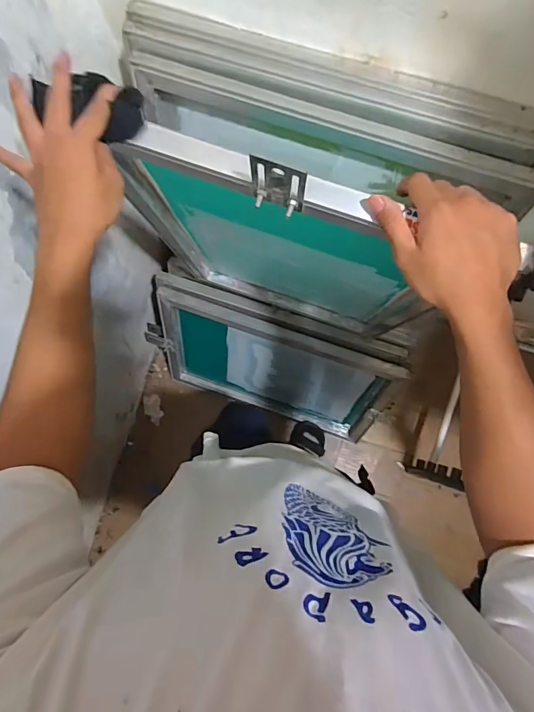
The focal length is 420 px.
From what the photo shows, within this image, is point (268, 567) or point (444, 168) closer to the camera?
point (268, 567)

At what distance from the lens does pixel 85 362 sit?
40.2cm

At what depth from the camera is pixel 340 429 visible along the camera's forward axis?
56.15 inches

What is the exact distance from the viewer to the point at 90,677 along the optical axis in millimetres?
201

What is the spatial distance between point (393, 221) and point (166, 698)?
36.6 cm

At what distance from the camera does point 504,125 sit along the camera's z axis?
621 mm

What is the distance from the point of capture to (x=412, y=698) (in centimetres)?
21.7

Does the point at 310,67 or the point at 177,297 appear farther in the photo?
the point at 177,297

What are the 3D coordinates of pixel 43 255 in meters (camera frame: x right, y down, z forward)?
(-0.203, -0.091, 0.382)

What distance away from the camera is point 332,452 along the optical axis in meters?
1.437

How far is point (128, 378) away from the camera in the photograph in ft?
4.379

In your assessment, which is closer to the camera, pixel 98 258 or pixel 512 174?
pixel 512 174

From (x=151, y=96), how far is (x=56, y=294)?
1.636ft

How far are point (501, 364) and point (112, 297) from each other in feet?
2.968

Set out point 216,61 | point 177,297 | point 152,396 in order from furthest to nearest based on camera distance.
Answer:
point 152,396
point 177,297
point 216,61

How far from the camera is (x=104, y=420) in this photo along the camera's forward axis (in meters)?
1.242

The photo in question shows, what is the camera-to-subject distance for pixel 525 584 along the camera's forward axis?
315 mm

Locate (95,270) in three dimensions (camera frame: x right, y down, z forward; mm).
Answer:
(-383, -190, 940)

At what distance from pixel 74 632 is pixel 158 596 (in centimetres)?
4.6

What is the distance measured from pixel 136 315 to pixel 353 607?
1.077 meters

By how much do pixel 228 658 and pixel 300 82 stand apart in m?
0.751

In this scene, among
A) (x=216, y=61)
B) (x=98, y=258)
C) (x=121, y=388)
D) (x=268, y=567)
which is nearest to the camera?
(x=268, y=567)

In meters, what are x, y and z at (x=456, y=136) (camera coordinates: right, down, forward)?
(0.287, -0.332, 0.637)
